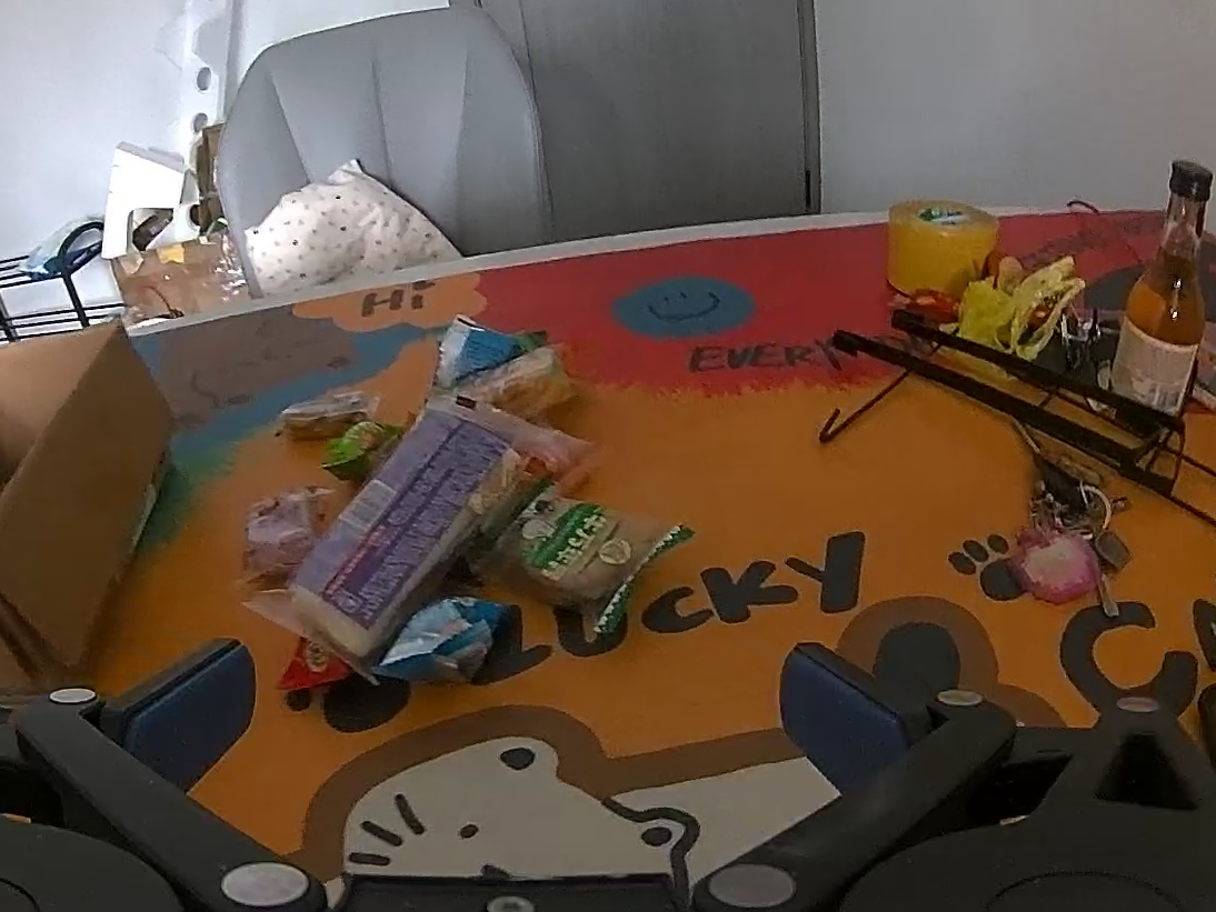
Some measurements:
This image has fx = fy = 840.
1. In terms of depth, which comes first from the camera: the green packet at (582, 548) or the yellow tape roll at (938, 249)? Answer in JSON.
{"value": "green packet"}
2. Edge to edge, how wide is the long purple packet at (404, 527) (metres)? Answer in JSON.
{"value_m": 0.048}
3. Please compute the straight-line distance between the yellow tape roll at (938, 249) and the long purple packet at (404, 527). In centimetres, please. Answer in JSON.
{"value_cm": 38.8}
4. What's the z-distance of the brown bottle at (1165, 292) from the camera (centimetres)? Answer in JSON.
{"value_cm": 33.9}
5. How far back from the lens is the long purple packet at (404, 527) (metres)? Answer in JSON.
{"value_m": 0.333}
